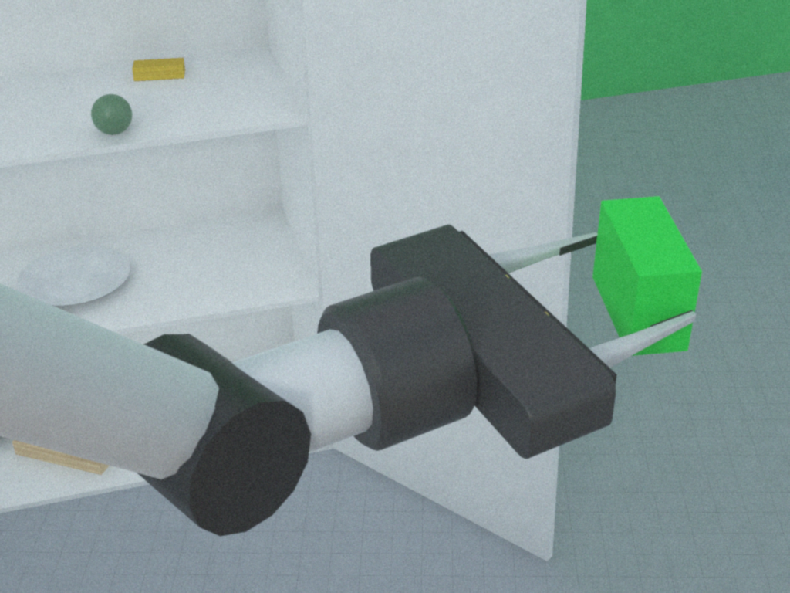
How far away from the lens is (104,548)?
6.227ft

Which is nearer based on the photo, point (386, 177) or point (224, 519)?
point (224, 519)

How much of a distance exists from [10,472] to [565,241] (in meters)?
1.605

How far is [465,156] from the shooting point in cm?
159.2

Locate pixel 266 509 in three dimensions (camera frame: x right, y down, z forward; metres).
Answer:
(-0.055, 0.092, 0.529)

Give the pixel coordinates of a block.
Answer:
(645, 270)

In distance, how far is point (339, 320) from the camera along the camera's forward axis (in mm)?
547

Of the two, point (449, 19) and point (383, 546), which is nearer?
point (449, 19)

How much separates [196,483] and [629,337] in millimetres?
216

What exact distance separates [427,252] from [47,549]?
1458 millimetres

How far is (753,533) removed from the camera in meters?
1.890

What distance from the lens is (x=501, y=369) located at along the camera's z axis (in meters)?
0.542

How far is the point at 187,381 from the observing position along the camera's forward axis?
1.593 ft

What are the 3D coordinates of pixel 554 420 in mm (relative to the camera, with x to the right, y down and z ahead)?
(69, 53, 529)

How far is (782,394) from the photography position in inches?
85.75

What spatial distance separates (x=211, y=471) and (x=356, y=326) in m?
0.091

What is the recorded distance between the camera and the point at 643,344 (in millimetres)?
579

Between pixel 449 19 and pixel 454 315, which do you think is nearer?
pixel 454 315
